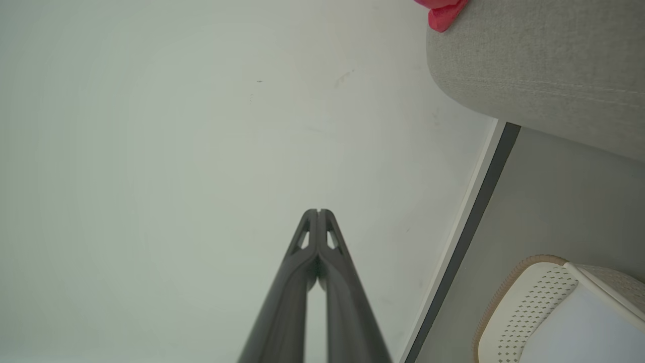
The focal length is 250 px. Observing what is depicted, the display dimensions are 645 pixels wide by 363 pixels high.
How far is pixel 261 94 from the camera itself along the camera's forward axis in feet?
1.642

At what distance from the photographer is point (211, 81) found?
0.483 meters

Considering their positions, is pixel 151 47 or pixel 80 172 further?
pixel 80 172

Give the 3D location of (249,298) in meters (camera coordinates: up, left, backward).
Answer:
(-0.299, 0.221, -0.761)

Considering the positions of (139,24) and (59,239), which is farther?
(59,239)

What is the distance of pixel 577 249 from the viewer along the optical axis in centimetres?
42.4

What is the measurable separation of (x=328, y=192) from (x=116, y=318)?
80.2cm

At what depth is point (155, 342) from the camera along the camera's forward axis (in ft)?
2.719

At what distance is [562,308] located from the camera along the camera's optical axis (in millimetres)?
401

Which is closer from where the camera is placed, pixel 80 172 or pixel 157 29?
pixel 157 29

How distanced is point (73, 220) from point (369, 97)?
2.545 ft

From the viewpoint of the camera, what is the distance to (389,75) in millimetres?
499

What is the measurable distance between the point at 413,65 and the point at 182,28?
450 millimetres

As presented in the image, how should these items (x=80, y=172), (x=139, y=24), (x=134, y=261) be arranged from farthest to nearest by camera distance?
(x=134, y=261) → (x=80, y=172) → (x=139, y=24)

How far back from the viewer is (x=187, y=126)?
0.519m

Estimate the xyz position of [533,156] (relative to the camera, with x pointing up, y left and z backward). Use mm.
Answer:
(102, -475, -527)

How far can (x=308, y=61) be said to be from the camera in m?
0.479

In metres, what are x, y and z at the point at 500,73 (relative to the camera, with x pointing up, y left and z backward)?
(0.121, -0.170, -0.223)

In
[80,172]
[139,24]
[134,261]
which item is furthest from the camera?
[134,261]

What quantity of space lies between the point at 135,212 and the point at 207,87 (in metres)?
0.364

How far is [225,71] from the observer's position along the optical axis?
0.477 m

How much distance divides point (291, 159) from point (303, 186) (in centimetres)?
7.2

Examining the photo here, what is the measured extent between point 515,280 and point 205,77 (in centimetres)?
67.1
